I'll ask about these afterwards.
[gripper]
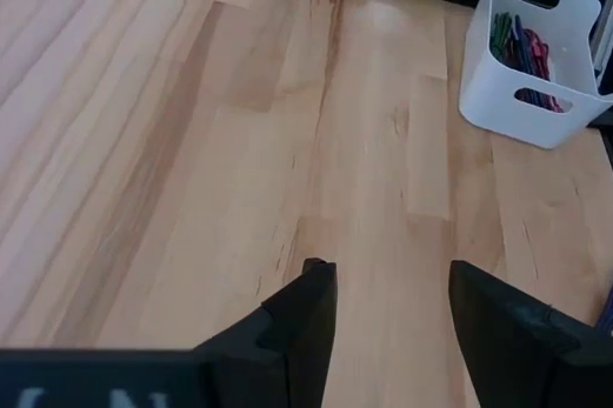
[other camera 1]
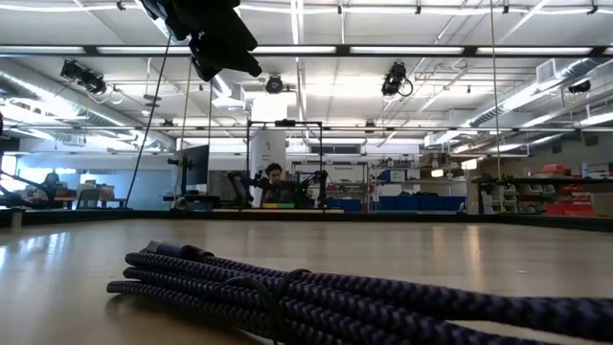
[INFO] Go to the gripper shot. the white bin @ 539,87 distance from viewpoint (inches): 14
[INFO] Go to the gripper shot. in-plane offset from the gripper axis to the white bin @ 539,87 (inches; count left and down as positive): (-6, -2)
